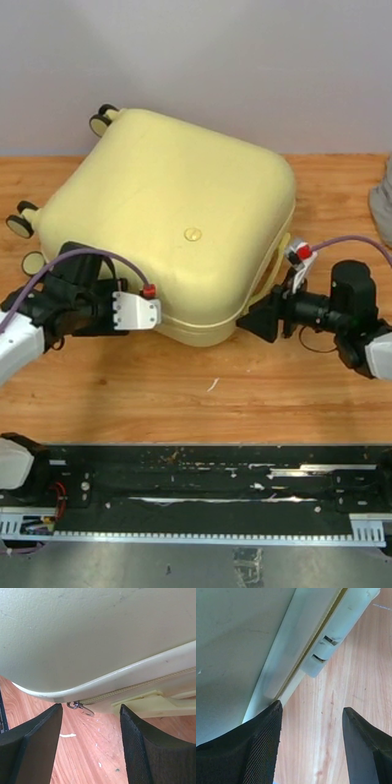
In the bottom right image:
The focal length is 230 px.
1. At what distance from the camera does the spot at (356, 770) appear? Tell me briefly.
Close to 9.7 centimeters.
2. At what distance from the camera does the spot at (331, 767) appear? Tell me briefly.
Close to 34.5 centimeters.
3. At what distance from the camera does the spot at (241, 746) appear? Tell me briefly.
Close to 8.1 centimeters.
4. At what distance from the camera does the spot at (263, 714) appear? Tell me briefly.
Close to 12.6 centimeters.
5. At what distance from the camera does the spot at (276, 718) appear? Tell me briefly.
Close to 14.2 centimeters.
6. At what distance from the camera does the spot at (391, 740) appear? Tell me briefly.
Close to 9.0 centimeters.
